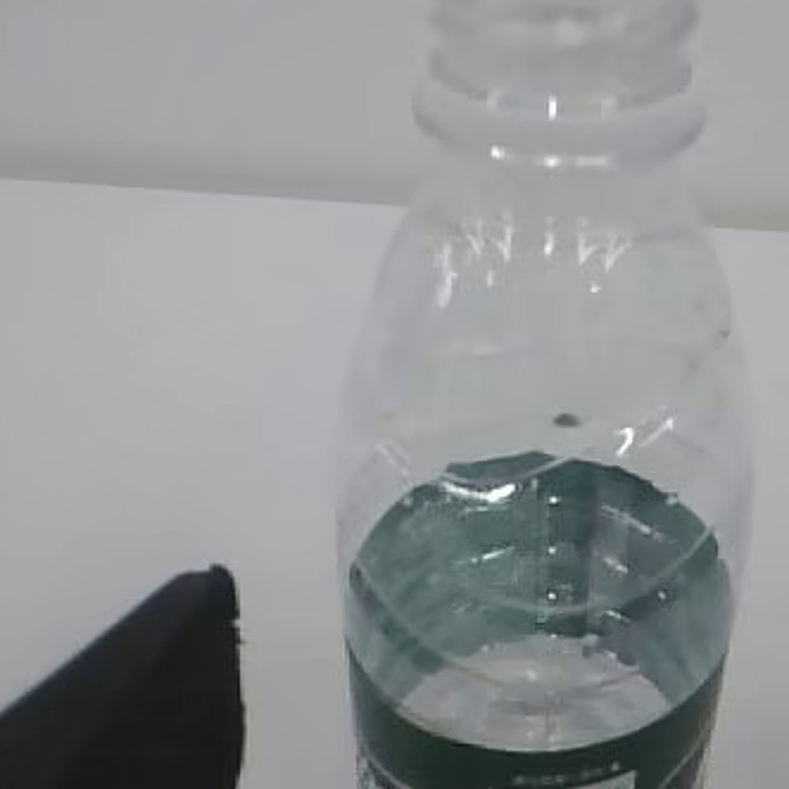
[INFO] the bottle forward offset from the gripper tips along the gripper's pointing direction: 3 centimetres
